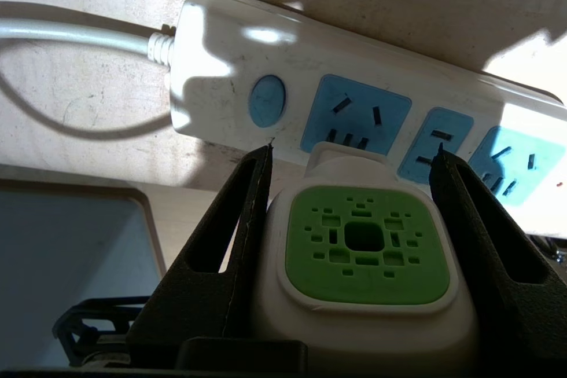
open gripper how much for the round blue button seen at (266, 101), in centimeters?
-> 1.5 centimeters
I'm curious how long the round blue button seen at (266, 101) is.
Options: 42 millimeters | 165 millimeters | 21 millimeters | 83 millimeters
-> 21 millimeters
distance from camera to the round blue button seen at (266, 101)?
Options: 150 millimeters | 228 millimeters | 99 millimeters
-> 150 millimeters
